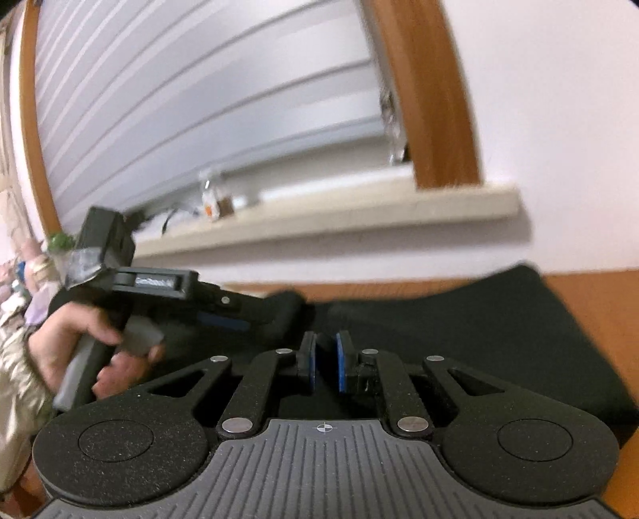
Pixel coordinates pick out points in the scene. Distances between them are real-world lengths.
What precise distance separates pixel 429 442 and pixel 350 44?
0.472 m

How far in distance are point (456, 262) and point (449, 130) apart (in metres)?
0.169

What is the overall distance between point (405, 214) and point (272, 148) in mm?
256

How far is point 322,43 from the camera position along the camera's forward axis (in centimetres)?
36.5

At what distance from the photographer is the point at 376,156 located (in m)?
0.443

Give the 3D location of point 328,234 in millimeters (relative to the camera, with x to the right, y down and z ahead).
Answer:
(4, -48, 425)

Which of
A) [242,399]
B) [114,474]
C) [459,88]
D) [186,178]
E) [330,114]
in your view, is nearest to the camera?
[114,474]

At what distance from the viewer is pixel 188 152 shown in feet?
1.717

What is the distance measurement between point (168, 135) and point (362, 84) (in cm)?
40.1

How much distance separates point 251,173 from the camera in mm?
518

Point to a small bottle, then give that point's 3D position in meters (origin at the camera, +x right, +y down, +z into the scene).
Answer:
(212, 199), at (-0.182, -0.111, 0.459)

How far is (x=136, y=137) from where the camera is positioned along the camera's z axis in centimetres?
54.9

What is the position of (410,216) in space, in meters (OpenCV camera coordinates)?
(0.098, -0.060, 0.336)

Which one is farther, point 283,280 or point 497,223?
point 283,280

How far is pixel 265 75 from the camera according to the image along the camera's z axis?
1.361 feet

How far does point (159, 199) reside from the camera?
0.612m

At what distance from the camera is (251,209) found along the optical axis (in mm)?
479

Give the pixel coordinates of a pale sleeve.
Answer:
(16, 383)

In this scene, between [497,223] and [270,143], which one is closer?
[497,223]
